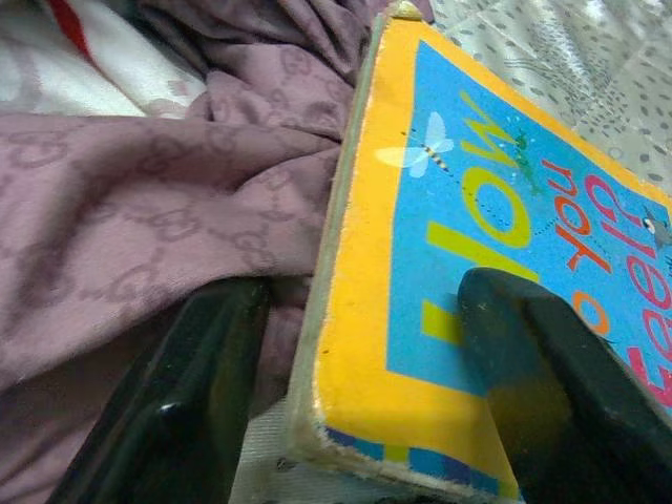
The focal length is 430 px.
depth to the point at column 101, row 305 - 7 cm
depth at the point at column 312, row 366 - 8 cm
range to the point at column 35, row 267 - 7 cm
